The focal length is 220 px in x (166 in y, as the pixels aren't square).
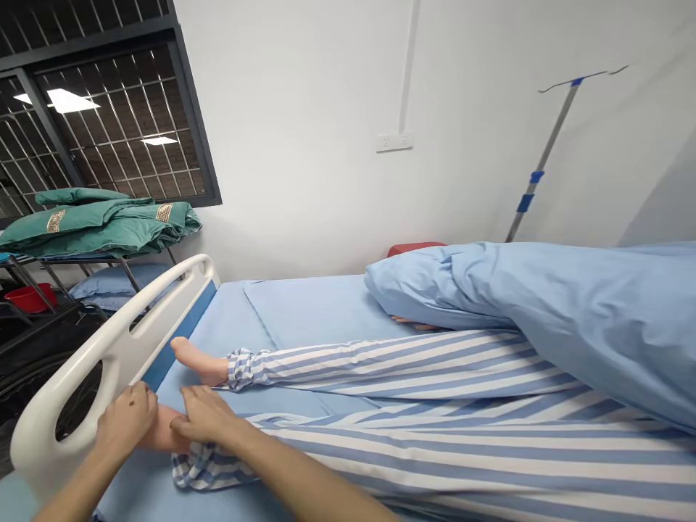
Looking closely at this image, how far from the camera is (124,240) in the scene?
652 mm

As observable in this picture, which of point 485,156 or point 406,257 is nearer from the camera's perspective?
point 406,257

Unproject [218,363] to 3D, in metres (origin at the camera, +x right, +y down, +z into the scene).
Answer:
(-0.285, 0.324, 0.462)

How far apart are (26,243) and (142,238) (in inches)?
28.19

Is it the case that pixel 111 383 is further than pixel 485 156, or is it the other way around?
pixel 485 156

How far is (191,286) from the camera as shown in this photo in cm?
64.2

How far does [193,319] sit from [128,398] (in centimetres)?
45.7

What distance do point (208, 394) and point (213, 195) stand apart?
1.319 m

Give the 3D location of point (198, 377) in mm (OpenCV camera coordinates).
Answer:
(-356, 396, 479)

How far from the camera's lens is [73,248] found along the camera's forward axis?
693mm

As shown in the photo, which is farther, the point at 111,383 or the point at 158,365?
the point at 158,365

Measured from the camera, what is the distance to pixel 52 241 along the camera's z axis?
2.130 ft

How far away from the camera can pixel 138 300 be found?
1.251 ft

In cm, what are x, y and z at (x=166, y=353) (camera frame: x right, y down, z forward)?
(-45.9, 33.5, 47.6)

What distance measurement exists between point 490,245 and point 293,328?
579 millimetres

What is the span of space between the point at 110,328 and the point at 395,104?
62.41 inches

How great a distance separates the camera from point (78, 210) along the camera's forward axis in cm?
66.4

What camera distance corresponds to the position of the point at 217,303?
79.9 centimetres

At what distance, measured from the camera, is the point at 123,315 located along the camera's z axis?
0.331 meters

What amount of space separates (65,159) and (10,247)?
0.750 m

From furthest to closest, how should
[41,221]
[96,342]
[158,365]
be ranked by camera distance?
1. [41,221]
2. [158,365]
3. [96,342]

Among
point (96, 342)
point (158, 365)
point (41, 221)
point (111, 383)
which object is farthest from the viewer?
point (41, 221)

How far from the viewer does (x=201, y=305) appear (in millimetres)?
739
